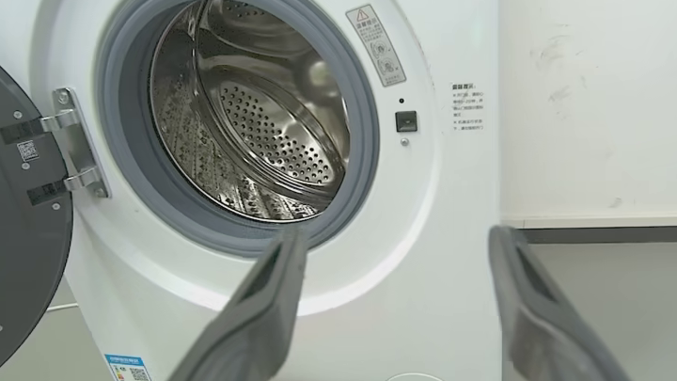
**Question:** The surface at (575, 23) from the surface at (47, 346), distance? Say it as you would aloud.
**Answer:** One hundred thirty-two centimetres

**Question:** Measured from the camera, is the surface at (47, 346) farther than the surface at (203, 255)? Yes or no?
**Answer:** Yes

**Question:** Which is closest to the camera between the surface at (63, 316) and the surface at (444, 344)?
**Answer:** The surface at (444, 344)

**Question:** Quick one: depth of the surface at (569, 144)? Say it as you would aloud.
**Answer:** Ninety-nine centimetres

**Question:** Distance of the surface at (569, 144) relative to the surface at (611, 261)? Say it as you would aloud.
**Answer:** Twenty-eight centimetres

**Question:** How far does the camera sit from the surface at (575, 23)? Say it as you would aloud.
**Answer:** Ninety centimetres

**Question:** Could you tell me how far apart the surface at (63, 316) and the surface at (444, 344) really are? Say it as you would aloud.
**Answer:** One hundred centimetres

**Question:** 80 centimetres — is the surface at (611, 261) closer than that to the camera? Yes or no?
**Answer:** No

